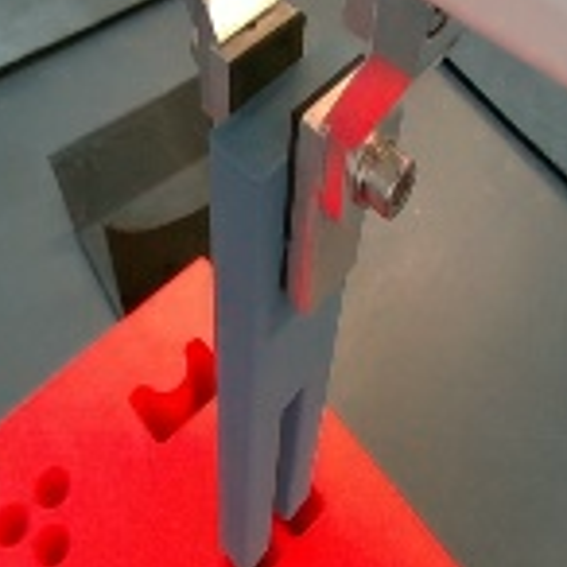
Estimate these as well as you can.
Input: The surface at (x=250, y=300) closer than 70 mm to the lens?
Output: no
Input: Between the surface at (x=460, y=537) and the surface at (x=29, y=149), what's the distance (millimetres)? No need to be exact.
Output: Straight line: 342 mm.
Input: What's the spatial distance between the surface at (x=549, y=545) and the surface at (x=250, y=300) (millimetres)? No need to be exact.
Output: Straight line: 232 mm.
Input: which one is more distant the surface at (x=203, y=487) or the surface at (x=460, y=537)
Output: That would be the surface at (x=460, y=537).
Input: How far is the surface at (x=522, y=184) from where the picture was taken (millimetres)? No need to be exact.
Output: About 423 mm from the camera.
Input: The surface at (x=5, y=304) — depth (millimetres)? No need to be exact.
Output: It's roughly 361 mm from the lens.
